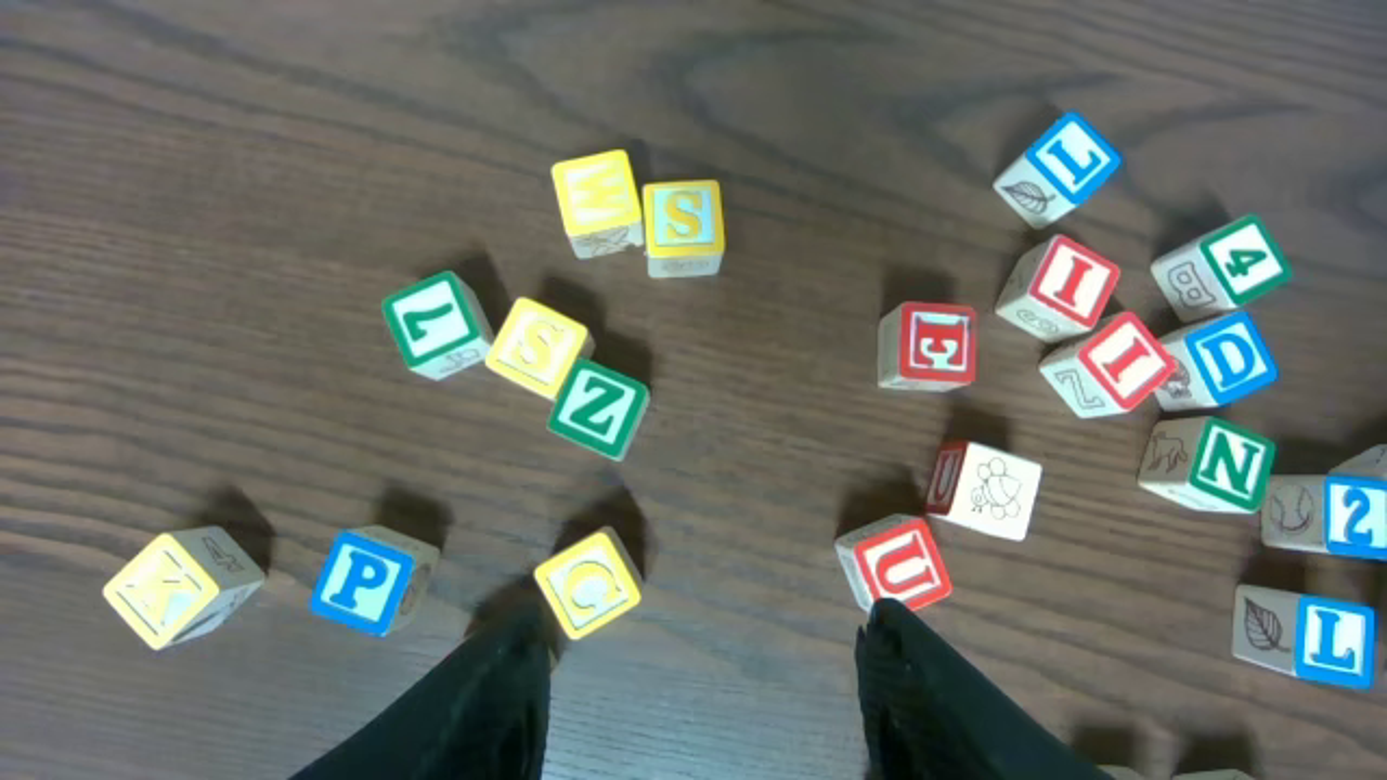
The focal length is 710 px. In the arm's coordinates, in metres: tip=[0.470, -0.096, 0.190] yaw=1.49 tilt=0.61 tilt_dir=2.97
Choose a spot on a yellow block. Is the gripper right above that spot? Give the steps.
Yellow block: at (590, 577)
Where the gripper would land: (665, 545)
Error right in the picture: about -0.027 m
Error up in the picture: about -0.010 m
Picture right, in the arm's axes = (cos(yaw), sin(yaw)) = (cos(1.49), sin(1.49)) = (0.081, 0.997)
Picture up, in the arm's axes = (-sin(yaw), cos(yaw)) = (-0.997, 0.081)
Move = error right * picture right + error up * picture up = -0.027 * (0.081, 0.997) + (-0.010) * (-0.997, 0.081) = (0.008, -0.028) m
Goal = tip + move = (0.470, -0.096) + (0.008, -0.028) = (0.478, -0.124) m
Length of the move = sqrt(0.008^2 + (-0.028)^2) = 0.029 m
Lined up (within 0.02 m)? 0.029 >= 0.02, so no
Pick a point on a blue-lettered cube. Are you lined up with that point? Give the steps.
Blue-lettered cube: at (378, 566)
Where the gripper would land: (665, 545)
Error right in the picture: about -0.103 m
Error up in the picture: about -0.007 m
Picture right, in the arm's axes = (cos(yaw), sin(yaw)) = (cos(1.49), sin(1.49)) = (0.081, 0.997)
Picture up, in the arm's axes = (-sin(yaw), cos(yaw)) = (-0.997, 0.081)
Move = error right * picture right + error up * picture up = -0.103 * (0.081, 0.997) + (-0.007) * (-0.997, 0.081) = (-0.001, -0.103) m
Goal = tip + move = (0.470, -0.096) + (-0.001, -0.103) = (0.469, -0.199) m
Length of the move = sqrt((-0.001)^2 + (-0.103)^2) = 0.103 m
Lined up (within 0.02 m)? 0.103 >= 0.02, so no
